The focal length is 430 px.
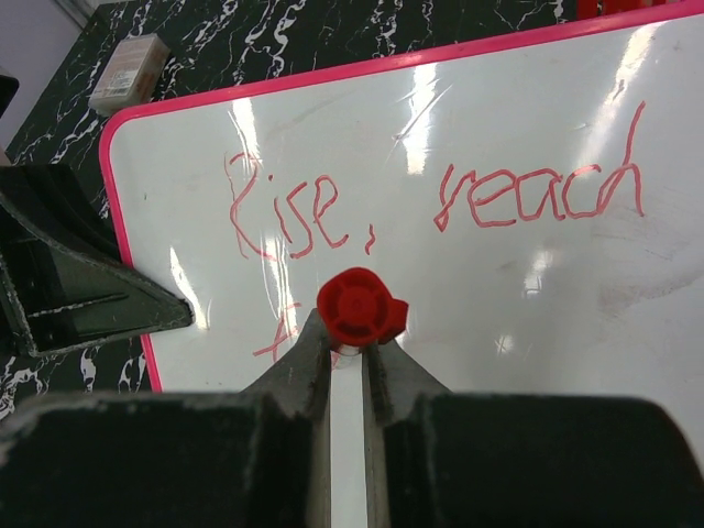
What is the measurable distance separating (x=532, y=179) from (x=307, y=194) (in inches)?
4.14

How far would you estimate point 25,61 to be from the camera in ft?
2.069

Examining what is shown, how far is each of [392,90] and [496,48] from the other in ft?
0.155

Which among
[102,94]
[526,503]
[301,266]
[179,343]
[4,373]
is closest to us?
[526,503]

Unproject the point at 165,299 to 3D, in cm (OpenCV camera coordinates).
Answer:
(-10.5, 1.7, 23.7)

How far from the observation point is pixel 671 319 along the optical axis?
7.40 inches

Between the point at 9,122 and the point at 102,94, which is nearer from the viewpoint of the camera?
the point at 102,94

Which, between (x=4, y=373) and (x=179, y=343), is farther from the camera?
(x=4, y=373)

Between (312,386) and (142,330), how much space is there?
193mm

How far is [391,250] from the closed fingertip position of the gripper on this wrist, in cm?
7.0

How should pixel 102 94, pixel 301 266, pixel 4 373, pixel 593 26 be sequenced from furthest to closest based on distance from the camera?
pixel 102 94 → pixel 4 373 → pixel 301 266 → pixel 593 26

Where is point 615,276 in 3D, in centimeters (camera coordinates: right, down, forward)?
(11.5, 0.4, 19.0)

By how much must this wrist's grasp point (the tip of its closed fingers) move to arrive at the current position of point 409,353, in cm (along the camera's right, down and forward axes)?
(2.9, 2.4, 6.9)

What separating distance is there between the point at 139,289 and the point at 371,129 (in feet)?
0.496

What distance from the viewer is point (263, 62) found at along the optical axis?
51.4 cm

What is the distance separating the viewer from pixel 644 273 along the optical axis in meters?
0.187

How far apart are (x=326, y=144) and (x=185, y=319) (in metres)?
0.124

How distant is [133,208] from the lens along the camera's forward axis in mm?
237

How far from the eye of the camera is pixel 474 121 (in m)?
0.190

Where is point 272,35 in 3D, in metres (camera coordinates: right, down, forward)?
(-0.104, -0.289, 0.530)

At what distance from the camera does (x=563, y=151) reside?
0.605 feet

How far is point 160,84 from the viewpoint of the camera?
55.5cm

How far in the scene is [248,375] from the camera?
243 mm

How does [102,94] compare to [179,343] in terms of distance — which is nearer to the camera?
[179,343]

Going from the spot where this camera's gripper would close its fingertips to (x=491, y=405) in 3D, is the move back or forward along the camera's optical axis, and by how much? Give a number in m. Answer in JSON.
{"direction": "back", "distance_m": 0.115}

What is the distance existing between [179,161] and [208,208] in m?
0.029

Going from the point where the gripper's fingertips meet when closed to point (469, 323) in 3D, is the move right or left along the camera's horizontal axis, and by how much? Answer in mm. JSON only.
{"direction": "right", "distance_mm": 56}
